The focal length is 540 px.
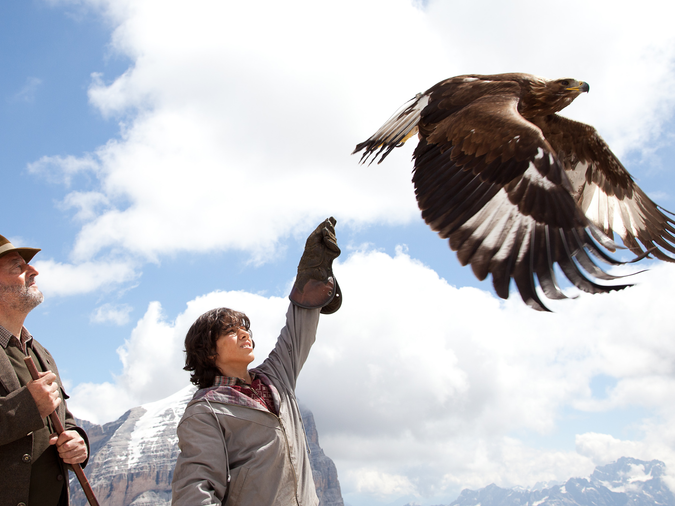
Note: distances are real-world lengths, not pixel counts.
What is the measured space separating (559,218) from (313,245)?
1386 millimetres

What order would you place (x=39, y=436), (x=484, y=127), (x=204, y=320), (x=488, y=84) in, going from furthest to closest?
(x=488, y=84), (x=484, y=127), (x=204, y=320), (x=39, y=436)

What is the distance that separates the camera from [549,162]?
3.31m

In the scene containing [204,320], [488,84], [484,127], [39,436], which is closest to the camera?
[39,436]

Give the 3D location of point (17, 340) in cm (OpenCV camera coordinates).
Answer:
(-166, 45, 267)

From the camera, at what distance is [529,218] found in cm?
321

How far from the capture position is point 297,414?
3032 millimetres

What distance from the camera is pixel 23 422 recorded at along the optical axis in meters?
2.20

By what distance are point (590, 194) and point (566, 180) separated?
74.3 inches

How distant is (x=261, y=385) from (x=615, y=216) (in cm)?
351

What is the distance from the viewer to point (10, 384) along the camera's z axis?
2.43 meters

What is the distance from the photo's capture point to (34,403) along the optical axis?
225 centimetres

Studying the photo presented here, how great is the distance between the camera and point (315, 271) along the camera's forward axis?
3.07 meters

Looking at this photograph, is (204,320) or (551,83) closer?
(204,320)

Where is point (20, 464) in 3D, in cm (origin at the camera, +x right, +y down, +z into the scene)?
(-144, 96, 233)

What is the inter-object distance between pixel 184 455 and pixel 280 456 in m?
0.46

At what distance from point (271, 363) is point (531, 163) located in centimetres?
196

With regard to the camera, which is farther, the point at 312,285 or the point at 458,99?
the point at 458,99

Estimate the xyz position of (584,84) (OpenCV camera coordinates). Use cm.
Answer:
(192, -131, 444)

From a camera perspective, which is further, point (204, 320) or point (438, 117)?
point (438, 117)

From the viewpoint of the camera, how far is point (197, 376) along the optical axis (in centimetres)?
293

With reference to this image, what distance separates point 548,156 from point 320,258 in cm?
149

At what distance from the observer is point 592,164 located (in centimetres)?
494
